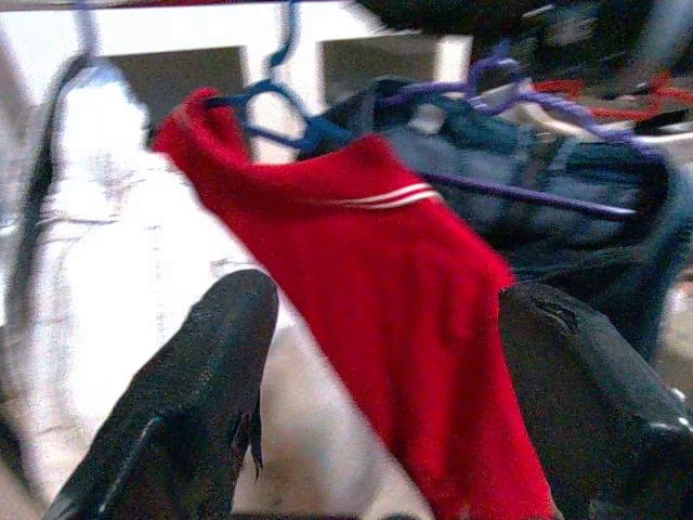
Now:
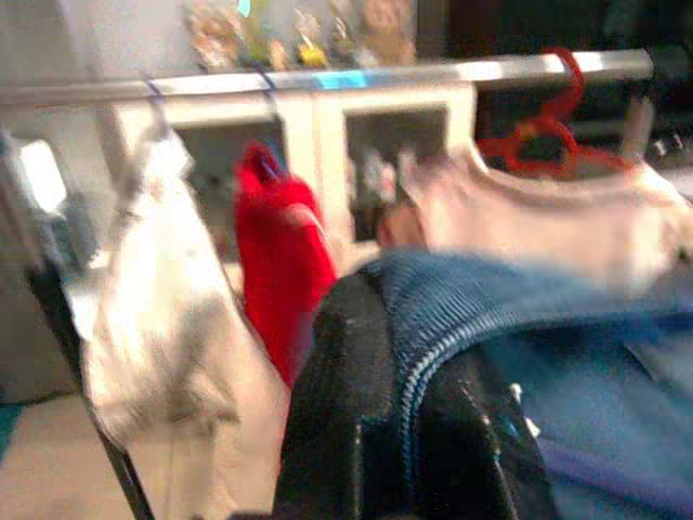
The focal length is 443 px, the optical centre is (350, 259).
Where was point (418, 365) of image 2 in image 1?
moved
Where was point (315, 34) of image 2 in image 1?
out of view
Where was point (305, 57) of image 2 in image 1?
out of view
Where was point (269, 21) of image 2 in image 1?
out of view
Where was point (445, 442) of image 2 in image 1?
on the gripper
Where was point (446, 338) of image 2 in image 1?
moved
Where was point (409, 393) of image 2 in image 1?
moved
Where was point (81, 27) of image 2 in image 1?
out of view
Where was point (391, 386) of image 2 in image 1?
on the gripper
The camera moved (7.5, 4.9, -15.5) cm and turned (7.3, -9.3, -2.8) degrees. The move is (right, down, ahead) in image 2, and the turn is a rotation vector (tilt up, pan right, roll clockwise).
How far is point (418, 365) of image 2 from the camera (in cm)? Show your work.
Same point in image 1: it moved, so can't triangulate
Estimated depth: about 6.4 cm
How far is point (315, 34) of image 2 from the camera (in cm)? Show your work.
Same point in image 1: out of view, so can't triangulate
Estimated depth: about 103.6 cm
